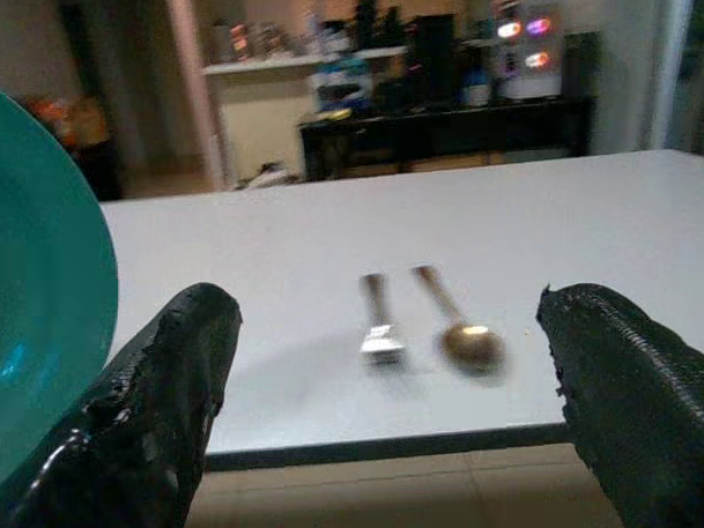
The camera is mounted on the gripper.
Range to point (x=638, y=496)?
7.1cm
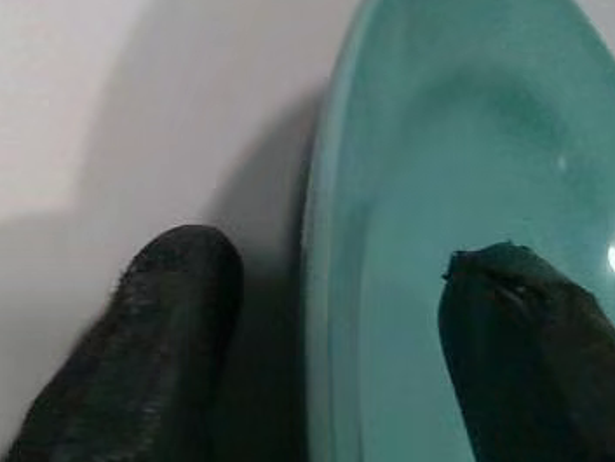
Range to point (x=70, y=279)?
9.2cm
